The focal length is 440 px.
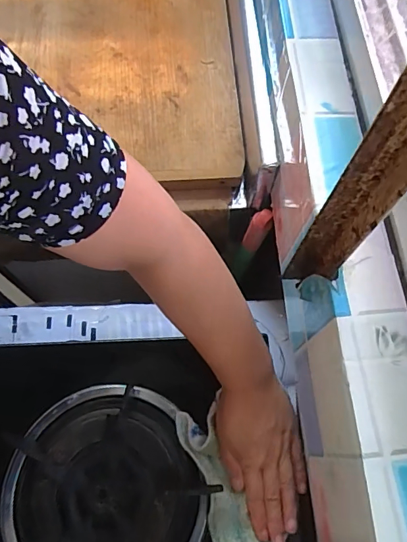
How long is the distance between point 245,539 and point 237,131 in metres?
0.483

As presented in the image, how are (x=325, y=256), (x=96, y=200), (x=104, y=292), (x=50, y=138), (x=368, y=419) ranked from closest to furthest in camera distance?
(x=50, y=138) → (x=96, y=200) → (x=368, y=419) → (x=325, y=256) → (x=104, y=292)

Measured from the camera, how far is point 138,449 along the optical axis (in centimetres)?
47.9

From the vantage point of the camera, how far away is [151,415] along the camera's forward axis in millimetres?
498

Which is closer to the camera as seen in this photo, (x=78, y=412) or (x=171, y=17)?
(x=78, y=412)

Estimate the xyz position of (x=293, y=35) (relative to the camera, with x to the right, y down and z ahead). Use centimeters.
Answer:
(9.5, -25.0, 44.6)

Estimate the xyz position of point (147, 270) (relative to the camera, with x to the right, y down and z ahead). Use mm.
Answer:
(-45, -2, 354)

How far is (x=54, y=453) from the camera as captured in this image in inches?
18.53

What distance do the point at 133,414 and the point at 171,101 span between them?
41.7 centimetres

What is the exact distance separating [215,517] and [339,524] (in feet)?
0.474

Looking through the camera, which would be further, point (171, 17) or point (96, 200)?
point (171, 17)

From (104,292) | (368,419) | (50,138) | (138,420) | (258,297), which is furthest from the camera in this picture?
(104,292)

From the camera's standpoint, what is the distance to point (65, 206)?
27.6 cm

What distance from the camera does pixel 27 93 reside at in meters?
0.237

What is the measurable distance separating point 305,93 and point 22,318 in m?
0.472

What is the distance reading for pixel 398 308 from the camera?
0.347 meters

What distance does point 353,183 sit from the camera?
0.846ft

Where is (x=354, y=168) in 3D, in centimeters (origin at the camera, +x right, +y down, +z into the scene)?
(8.6, -5.9, 24.4)

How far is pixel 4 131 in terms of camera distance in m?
0.228

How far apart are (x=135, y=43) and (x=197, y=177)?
25.3 centimetres

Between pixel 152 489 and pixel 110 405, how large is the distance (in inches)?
3.83

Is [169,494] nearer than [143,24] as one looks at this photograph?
Yes

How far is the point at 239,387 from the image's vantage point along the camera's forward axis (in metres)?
0.453
